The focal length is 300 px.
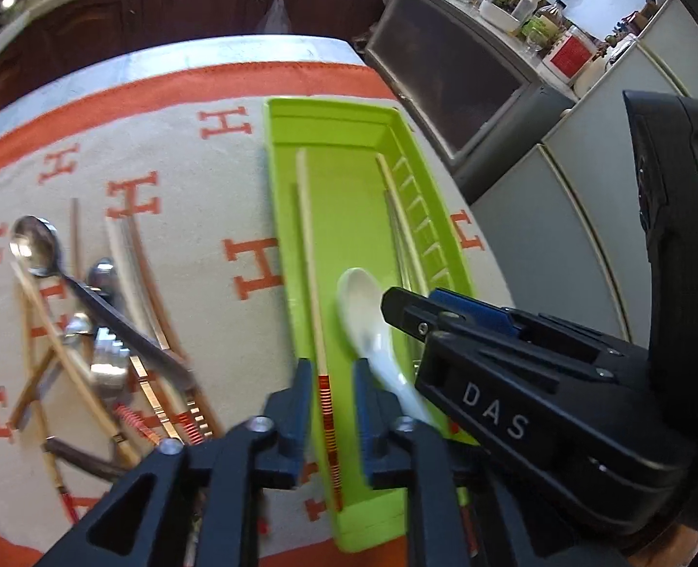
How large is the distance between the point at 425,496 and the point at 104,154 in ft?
0.998

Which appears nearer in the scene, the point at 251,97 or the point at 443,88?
the point at 251,97

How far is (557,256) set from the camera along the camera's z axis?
0.482 metres

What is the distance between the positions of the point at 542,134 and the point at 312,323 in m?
0.633

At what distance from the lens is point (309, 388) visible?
0.321 ft

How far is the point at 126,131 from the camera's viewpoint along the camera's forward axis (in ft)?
0.624

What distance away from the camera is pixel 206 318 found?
6.52 inches

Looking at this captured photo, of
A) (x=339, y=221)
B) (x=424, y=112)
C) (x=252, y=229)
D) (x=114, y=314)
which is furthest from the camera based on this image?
(x=424, y=112)

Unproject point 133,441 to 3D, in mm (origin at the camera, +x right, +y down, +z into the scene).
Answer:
(-126, 93, 124)

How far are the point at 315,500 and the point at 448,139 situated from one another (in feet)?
2.412

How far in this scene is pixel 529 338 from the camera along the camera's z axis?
11.1cm

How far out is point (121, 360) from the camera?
5.35 inches

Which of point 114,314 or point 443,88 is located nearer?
point 114,314

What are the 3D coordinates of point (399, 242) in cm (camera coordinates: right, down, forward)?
(3.8, -3.1, 22.5)

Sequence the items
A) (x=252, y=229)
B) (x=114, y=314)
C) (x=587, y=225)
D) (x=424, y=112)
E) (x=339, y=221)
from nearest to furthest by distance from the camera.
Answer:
(x=114, y=314) → (x=252, y=229) → (x=339, y=221) → (x=587, y=225) → (x=424, y=112)

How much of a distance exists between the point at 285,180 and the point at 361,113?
8.6 cm

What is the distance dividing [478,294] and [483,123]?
50.1 cm

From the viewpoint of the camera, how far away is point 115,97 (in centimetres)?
19.9

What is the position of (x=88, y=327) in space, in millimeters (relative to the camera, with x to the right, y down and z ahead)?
(-165, 28, 135)

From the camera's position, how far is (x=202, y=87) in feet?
0.764

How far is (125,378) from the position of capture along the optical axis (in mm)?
135

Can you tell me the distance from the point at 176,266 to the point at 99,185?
0.111 meters

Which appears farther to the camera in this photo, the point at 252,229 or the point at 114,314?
the point at 252,229
